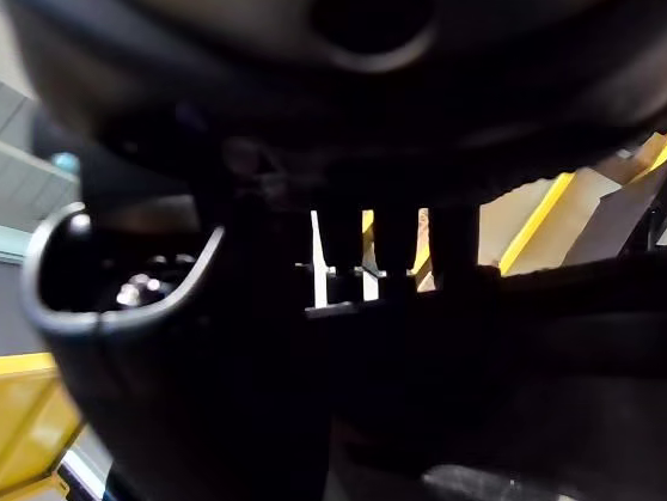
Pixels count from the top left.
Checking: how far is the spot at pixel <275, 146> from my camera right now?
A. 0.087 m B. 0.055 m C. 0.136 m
B.
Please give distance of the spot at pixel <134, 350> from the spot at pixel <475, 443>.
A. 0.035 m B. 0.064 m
B.
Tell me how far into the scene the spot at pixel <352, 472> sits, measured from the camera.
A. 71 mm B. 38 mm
A.
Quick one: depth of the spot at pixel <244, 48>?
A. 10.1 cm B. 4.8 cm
B.
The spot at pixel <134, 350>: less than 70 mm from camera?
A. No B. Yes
B.
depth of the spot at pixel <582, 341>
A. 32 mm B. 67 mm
B.
